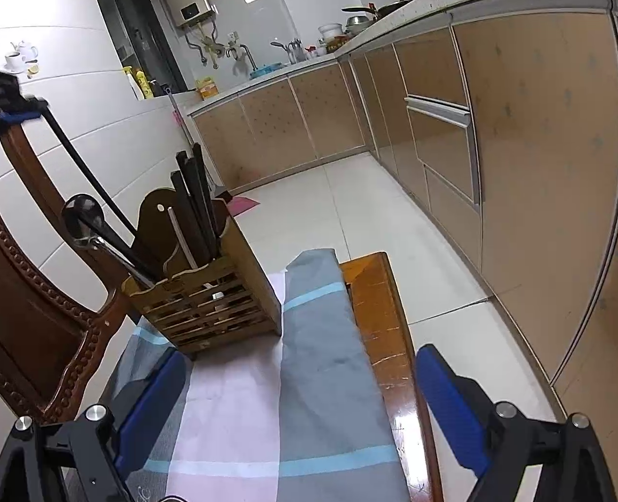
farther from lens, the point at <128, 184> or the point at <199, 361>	the point at <128, 184>
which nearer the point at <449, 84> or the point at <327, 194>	the point at <449, 84>
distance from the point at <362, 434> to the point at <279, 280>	10.4 in
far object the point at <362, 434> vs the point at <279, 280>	the point at <279, 280>
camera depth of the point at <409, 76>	30.6 in
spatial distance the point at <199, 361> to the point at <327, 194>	59.1 in
